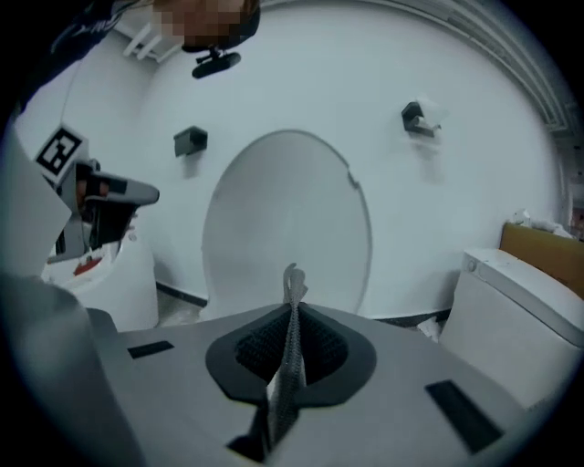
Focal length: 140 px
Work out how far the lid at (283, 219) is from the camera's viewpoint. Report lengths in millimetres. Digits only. 263
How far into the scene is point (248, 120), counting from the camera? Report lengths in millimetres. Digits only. 554
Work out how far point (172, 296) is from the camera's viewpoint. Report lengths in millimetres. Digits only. 837
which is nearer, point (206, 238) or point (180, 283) point (206, 238)
